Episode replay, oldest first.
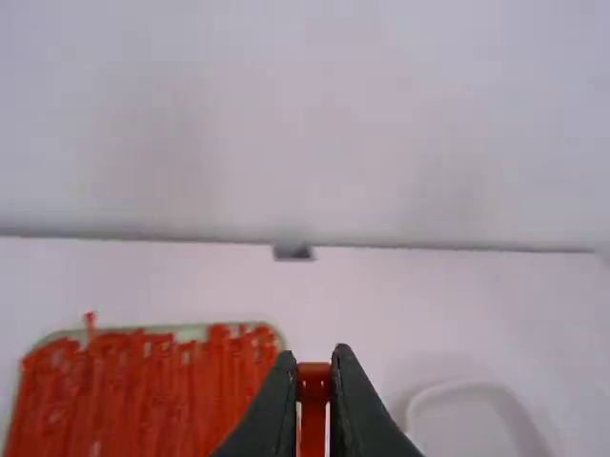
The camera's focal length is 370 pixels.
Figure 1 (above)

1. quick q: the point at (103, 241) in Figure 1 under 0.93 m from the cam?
yes
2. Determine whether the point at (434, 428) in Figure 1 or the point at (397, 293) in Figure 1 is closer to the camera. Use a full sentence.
Between the point at (434, 428) in Figure 1 and the point at (397, 293) in Figure 1, the lens is nearest to the point at (434, 428) in Figure 1.
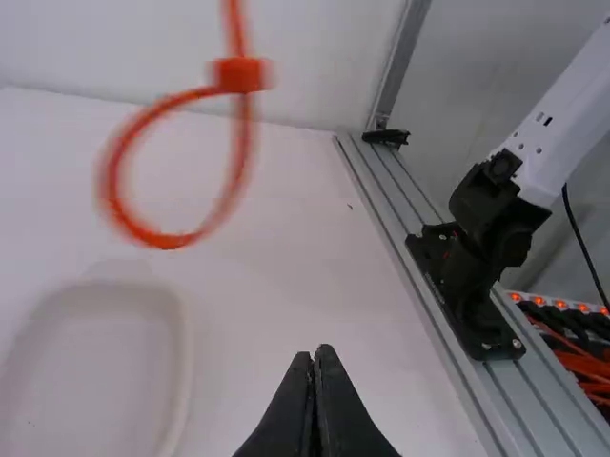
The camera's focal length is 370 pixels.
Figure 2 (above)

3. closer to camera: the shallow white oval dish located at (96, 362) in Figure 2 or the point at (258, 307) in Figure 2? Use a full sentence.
Of the shallow white oval dish located at (96, 362) in Figure 2 and the point at (258, 307) in Figure 2, the lower depth value goes to the shallow white oval dish located at (96, 362) in Figure 2.
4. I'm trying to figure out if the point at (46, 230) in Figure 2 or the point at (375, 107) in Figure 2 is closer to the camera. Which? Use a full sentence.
Of the point at (46, 230) in Figure 2 and the point at (375, 107) in Figure 2, the camera is closer to the point at (46, 230) in Figure 2.
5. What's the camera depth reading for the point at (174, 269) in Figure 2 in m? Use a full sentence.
The camera depth at the point at (174, 269) in Figure 2 is 0.443 m.
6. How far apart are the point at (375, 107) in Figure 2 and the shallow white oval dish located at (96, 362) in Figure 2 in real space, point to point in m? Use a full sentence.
The point at (375, 107) in Figure 2 and the shallow white oval dish located at (96, 362) in Figure 2 are 0.730 m apart.
